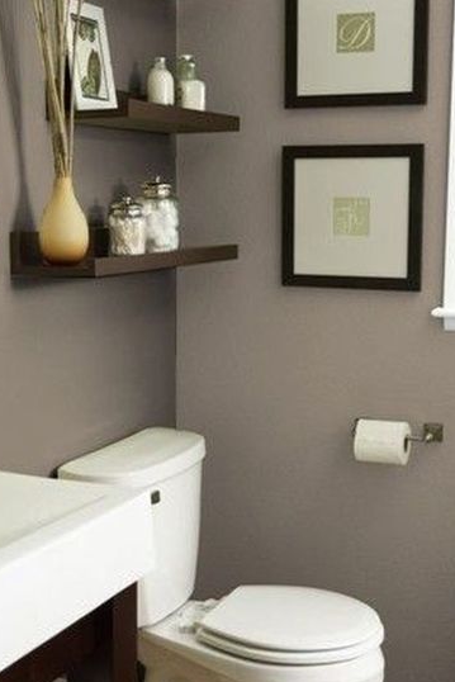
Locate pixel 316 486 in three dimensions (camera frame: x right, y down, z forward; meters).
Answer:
(0.23, 0.38, 3.13)

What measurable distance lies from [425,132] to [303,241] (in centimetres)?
41

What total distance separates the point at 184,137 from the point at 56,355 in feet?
2.71

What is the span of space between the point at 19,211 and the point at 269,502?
116 cm

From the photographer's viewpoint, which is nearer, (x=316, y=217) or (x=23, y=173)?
(x=23, y=173)

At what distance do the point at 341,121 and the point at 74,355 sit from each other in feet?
3.01

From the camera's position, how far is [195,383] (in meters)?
3.24

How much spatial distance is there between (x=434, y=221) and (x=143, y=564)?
1.36m

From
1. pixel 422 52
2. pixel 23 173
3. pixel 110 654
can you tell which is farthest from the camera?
pixel 422 52

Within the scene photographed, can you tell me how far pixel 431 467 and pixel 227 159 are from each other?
0.95 metres

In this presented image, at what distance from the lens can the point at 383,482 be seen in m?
3.06

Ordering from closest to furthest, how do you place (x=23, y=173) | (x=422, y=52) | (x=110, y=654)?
1. (x=110, y=654)
2. (x=23, y=173)
3. (x=422, y=52)

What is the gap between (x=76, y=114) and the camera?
99.1 inches

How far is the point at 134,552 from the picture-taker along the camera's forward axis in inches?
75.3

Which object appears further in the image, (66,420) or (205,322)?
(205,322)

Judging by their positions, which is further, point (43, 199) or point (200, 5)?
point (200, 5)

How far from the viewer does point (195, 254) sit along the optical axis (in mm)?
2831

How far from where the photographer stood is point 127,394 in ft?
9.74

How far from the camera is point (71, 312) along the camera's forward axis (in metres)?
2.68

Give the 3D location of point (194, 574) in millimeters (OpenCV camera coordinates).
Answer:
(-85, 599, 3054)

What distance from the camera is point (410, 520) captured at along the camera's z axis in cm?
304

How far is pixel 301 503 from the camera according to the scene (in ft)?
10.3

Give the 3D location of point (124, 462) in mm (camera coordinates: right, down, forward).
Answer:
(-235, 276, 2712)
